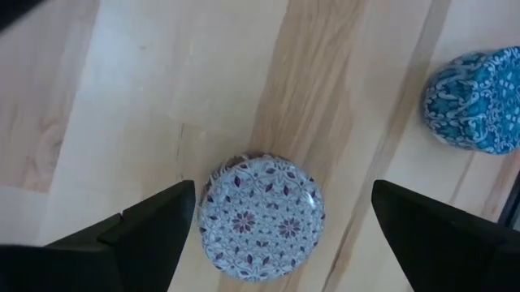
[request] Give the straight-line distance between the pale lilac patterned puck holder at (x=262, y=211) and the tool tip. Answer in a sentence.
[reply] The distance separating the pale lilac patterned puck holder at (x=262, y=211) from the fingertips is 1.4 cm.
